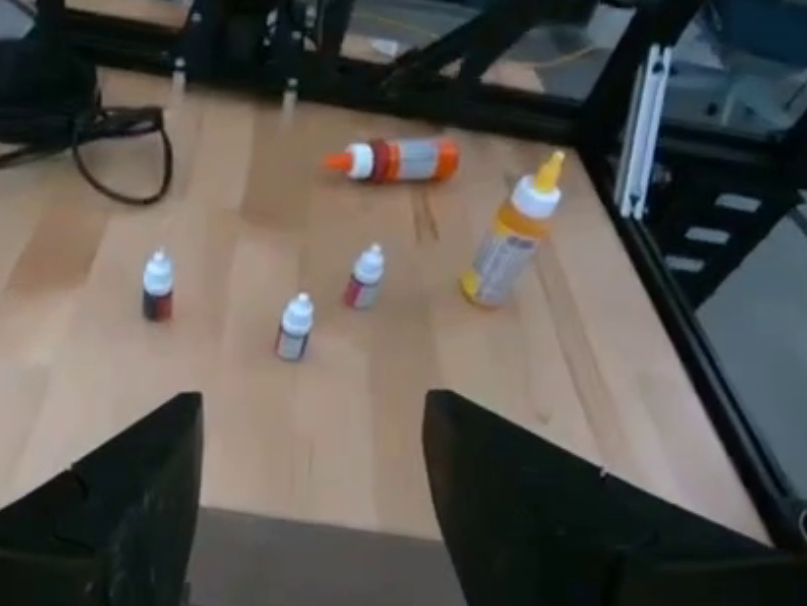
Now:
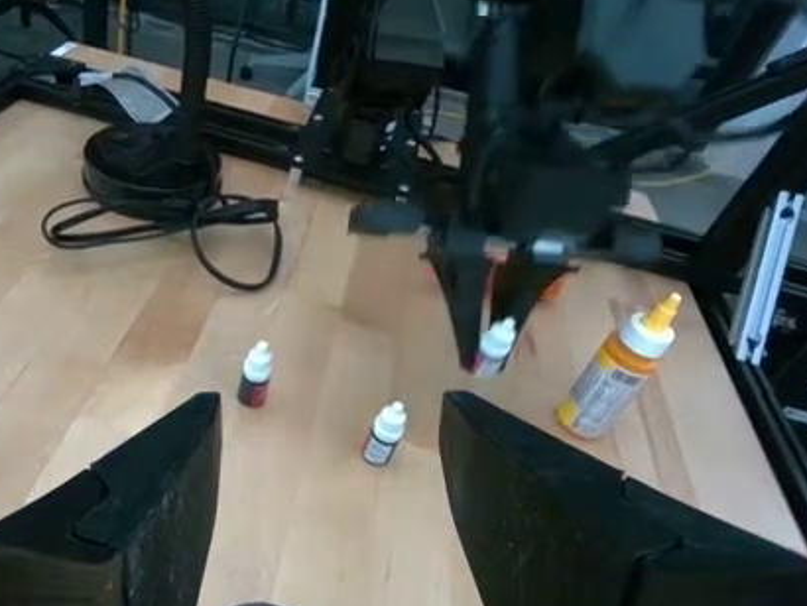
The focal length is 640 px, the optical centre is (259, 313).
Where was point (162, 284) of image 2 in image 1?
[48, 209]
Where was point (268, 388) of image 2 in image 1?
[172, 300]
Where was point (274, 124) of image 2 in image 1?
[149, 29]
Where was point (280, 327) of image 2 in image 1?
[179, 238]
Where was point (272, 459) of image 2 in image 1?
[185, 369]
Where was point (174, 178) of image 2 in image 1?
[47, 95]
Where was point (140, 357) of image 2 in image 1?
[35, 287]
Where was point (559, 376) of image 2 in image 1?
[460, 251]
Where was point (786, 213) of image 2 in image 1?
[657, 68]
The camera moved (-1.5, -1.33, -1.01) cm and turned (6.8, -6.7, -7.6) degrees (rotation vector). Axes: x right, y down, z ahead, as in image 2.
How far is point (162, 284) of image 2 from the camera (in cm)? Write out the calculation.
In image 1: (48, 209)
Lens distortion: small
Without the rotation = (48, 209) rotated by (-6.8, 6.7, 7.6) degrees = (140, 267)
Disparity in x = 140 - 162 = -22 px
Pixels from centre = 140 - 259 = -119 px
Depth = (focal length × move right - pixels from centre × move ahead) / disparity = (640 × (-1.5) - (-119) × (-1.01)) / (-22) = (-960 - 120.19) / (-22) = -1080.19 / (-22) = 49.1 cm
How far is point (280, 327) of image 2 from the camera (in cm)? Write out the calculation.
In image 1: (179, 238)
Lens distortion: small
Without the rotation = (179, 238) rotated by (-6.8, 6.7, 7.6) degrees = (260, 310)
Disparity in x = 260 - 280 = -20 px
Pixels from centre = 260 - 259 = 1 px
Depth = (focal length × move right - pixels from centre × move ahead) / disparity = (640 × (-1.5) - 1 × (-1.01)) / (-20) = (-960 - (-1.01)) / (-20) = -958.99 / (-20) = 47.9 cm
